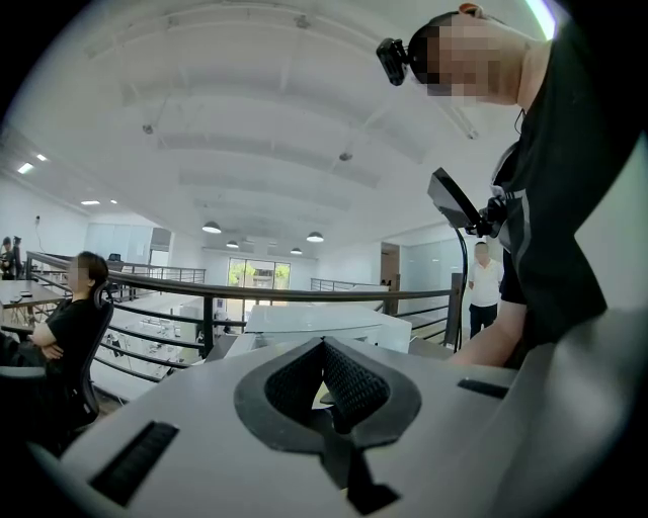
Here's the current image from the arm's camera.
How far away from the viewer does point (390, 269) sit?
a: 5.72 meters
b: 2.70 meters
c: 1.27 meters
a
Figure out whether point (439, 161) or point (356, 239) is nearer the camera.
a: point (439, 161)
b: point (356, 239)
a
How distant is point (216, 305) from point (390, 269)?
a: 8.15 meters
b: 15.42 meters
c: 29.16 meters
a
In three-dimensional space, how far apart are point (423, 146) and point (439, 161)?
a: 0.88 meters
b: 1.69 meters
c: 0.46 meters
c
